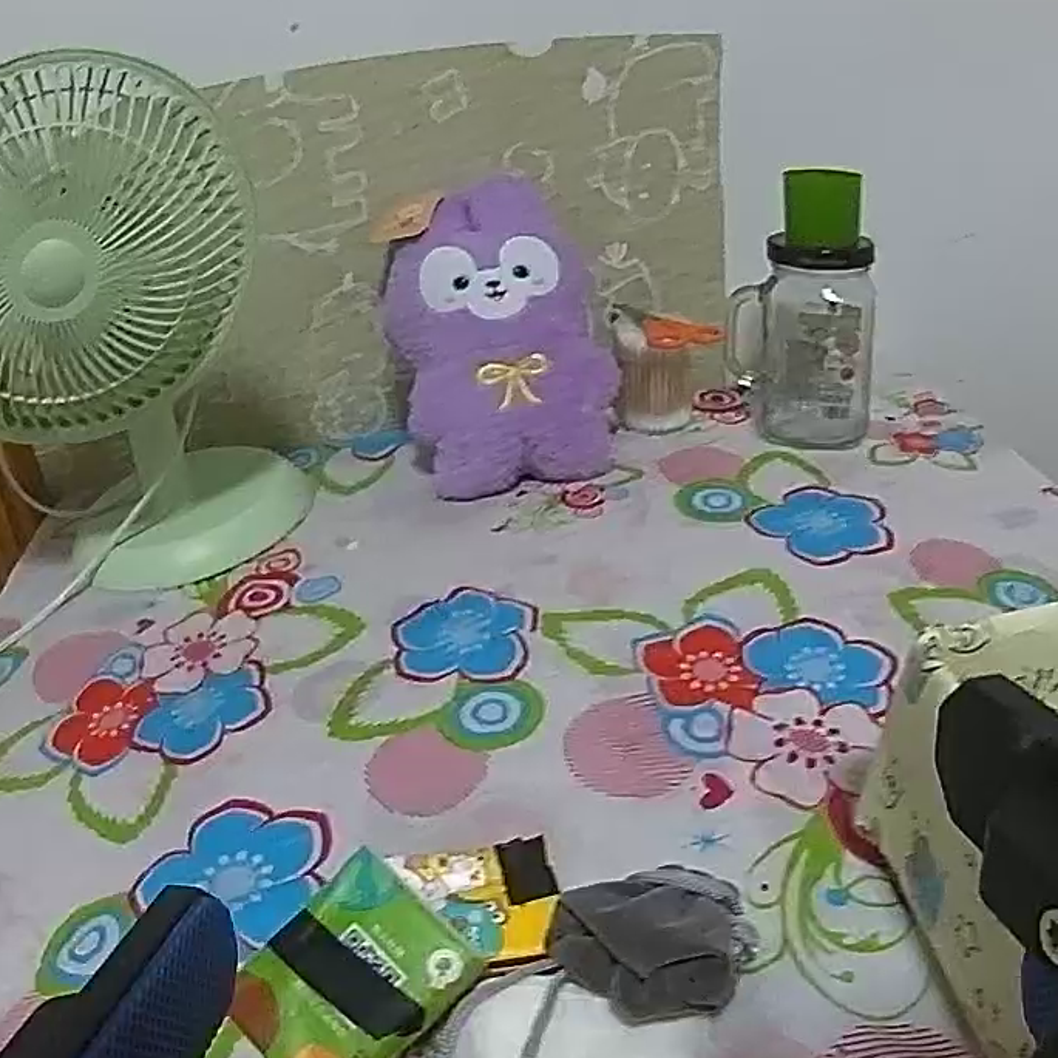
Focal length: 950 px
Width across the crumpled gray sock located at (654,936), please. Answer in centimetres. The crumpled gray sock located at (654,936): about 6.1 centimetres.
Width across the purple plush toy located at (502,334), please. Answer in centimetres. The purple plush toy located at (502,334): about 13.0 centimetres.
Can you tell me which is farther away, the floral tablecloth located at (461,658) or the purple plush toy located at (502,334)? That would be the purple plush toy.
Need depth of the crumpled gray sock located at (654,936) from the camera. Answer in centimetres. The camera is 26.5 centimetres from the crumpled gray sock located at (654,936).
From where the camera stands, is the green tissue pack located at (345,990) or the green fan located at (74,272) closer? The closer one is the green tissue pack.
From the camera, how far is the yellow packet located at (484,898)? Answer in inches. The depth is 12.1 inches.
